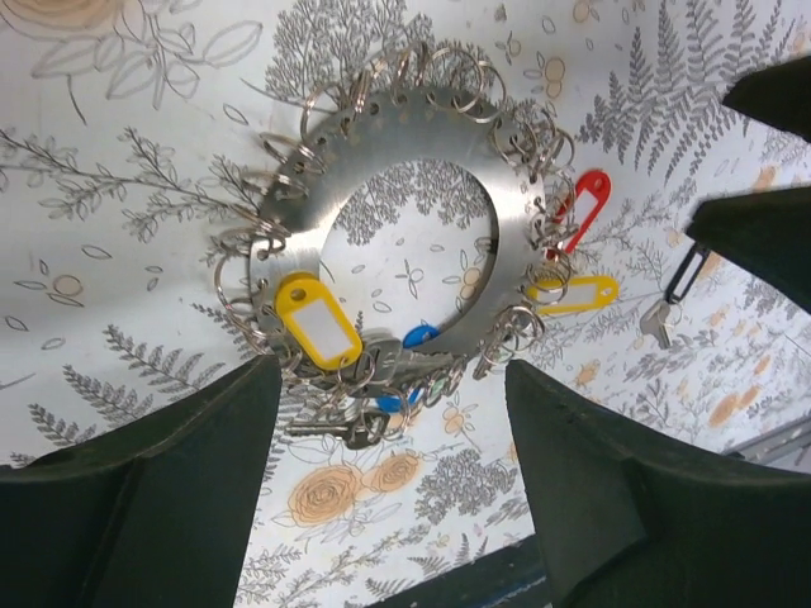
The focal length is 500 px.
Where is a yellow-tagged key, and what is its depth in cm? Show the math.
Location: (311, 313)
Edge pixels: (295, 338), (339, 305)
Size in pixels = sqrt((339 - 295)^2 + (338 - 305)^2) = 55 px
True size: about 2.2 cm
Depth = focal length * true size / size in pixels = 500 * 2.2 / 55 = 20.0 cm
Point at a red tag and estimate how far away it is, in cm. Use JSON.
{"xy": [592, 190], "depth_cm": 25.1}
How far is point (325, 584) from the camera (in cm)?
29.1
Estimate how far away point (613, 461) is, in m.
0.076
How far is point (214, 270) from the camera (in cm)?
17.8
